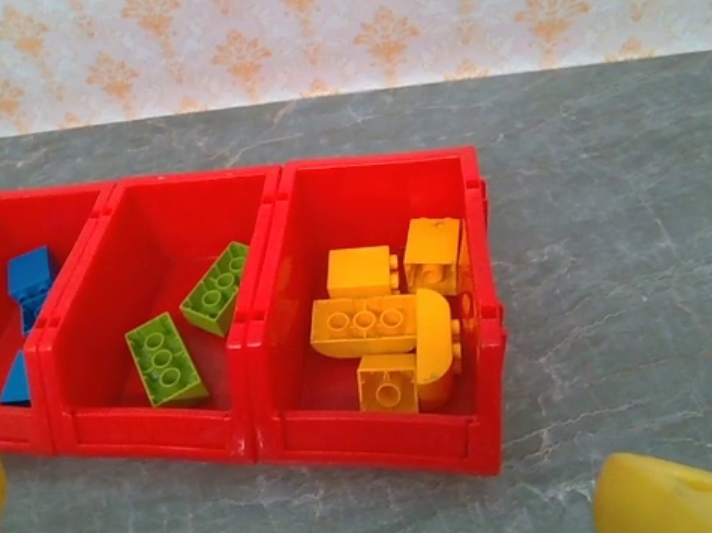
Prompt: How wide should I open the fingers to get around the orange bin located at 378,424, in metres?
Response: Close to 0.122 m.

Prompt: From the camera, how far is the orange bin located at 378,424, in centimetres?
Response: Somewhere near 28.4 cm.

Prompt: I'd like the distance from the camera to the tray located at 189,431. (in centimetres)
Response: 31.1 cm.

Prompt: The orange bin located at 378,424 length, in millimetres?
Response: 181 mm end to end.

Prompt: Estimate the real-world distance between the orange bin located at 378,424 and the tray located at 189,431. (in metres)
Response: They're about 0.101 m apart.

